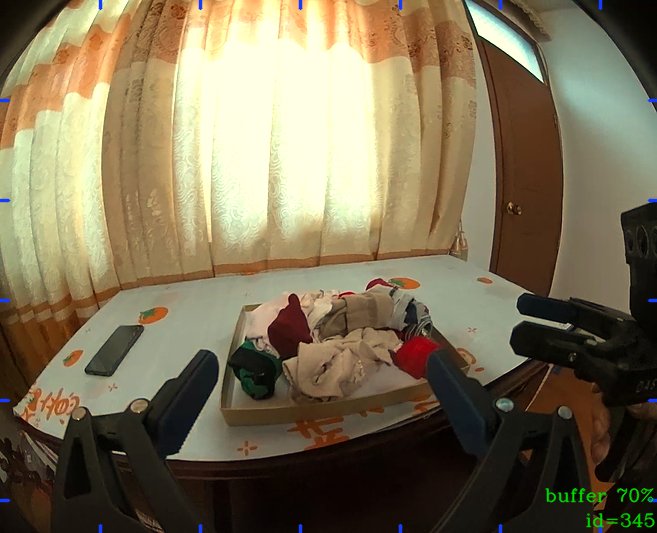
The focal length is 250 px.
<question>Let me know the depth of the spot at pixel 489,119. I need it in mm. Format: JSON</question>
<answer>{"value_mm": 749}</answer>
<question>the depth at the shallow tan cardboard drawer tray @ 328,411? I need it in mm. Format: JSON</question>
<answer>{"value_mm": 239}</answer>
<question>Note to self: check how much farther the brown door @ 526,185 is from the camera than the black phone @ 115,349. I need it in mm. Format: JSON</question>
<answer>{"value_mm": 564}</answer>
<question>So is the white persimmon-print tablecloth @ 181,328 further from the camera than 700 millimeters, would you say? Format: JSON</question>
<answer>{"value": false}</answer>
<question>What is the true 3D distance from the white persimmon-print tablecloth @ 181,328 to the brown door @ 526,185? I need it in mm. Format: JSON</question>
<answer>{"value_mm": 1511}</answer>
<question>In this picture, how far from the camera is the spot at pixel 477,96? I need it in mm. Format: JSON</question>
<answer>{"value_mm": 695}</answer>
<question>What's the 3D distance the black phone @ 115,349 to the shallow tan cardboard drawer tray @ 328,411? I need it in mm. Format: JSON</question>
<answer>{"value_mm": 388}</answer>
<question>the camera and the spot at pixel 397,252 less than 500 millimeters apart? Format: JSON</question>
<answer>{"value": false}</answer>
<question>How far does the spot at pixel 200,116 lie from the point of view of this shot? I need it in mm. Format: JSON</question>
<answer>{"value_mm": 492}</answer>
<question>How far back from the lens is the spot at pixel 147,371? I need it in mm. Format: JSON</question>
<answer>{"value_mm": 297}</answer>
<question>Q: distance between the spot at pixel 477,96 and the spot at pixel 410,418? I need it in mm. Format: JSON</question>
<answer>{"value_mm": 1191}</answer>
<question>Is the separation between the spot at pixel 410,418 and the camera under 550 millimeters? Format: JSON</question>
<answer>{"value": true}</answer>
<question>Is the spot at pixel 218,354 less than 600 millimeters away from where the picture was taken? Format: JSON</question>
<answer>{"value": true}</answer>
